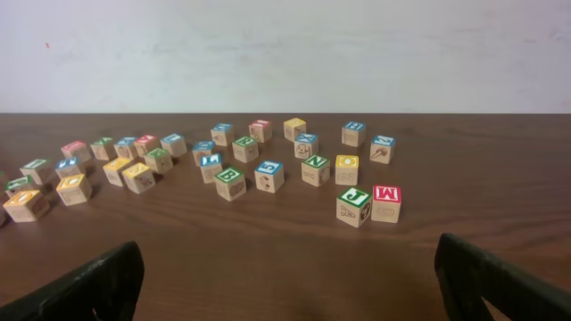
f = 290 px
The off-center distance of the yellow-faced cube @ (74, 190) from the gripper centerline is 29 cm to the left.
Along the gripper's pointing direction, the small wooden cube @ (353, 201) lies ahead of the fingertips by 20 cm.
The lateral move that lines the hand up with the yellow block @ (348, 161) is 9 cm to the right.
The lateral shift required before the jaws line up with the small wooden cube @ (353, 201) is 8 cm to the right.
In camera coordinates, the yellow-faced cube @ (74, 190) has a depth of 40 cm.
